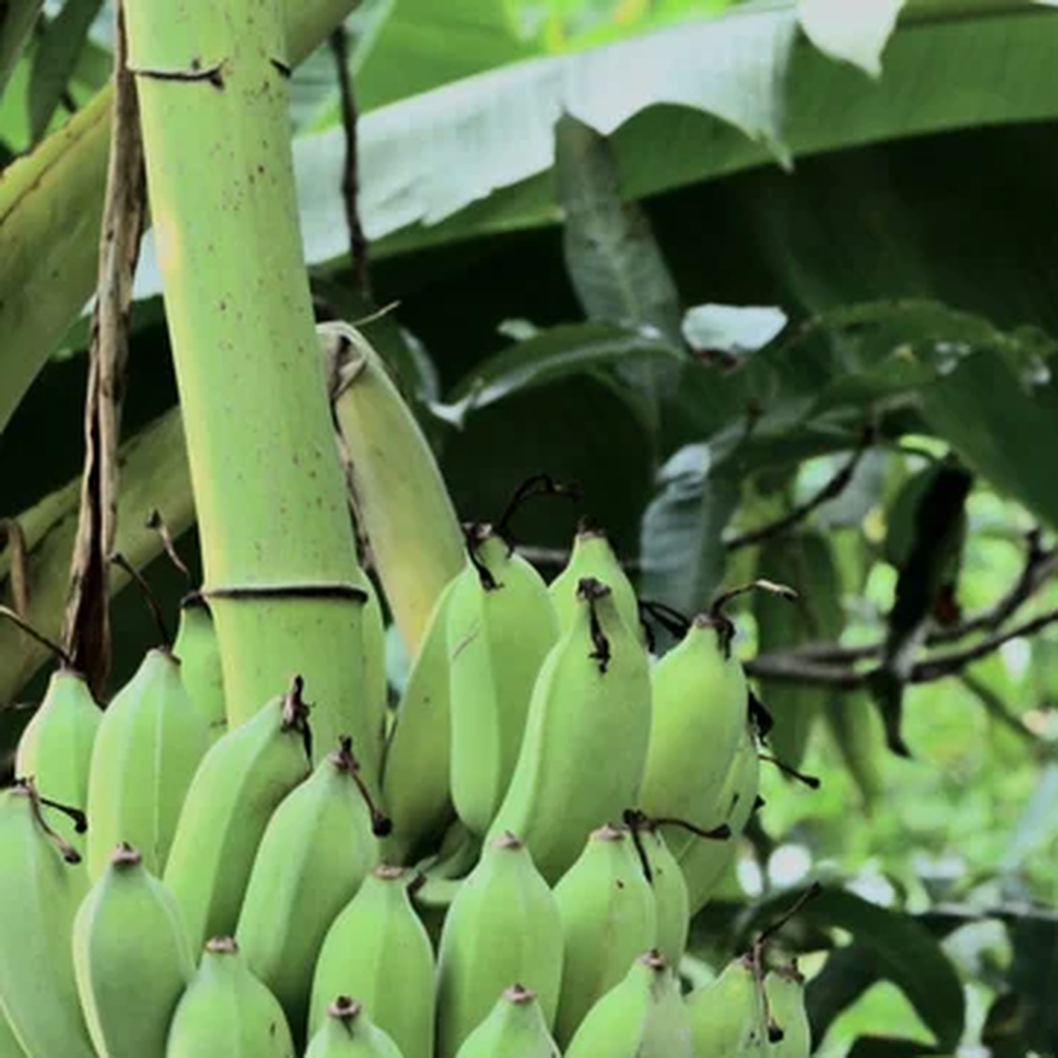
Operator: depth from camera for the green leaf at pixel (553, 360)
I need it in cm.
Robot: 181
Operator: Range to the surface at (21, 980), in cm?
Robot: 122
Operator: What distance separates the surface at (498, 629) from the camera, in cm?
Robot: 127
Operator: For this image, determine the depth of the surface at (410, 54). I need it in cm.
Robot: 246
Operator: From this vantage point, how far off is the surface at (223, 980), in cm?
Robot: 119
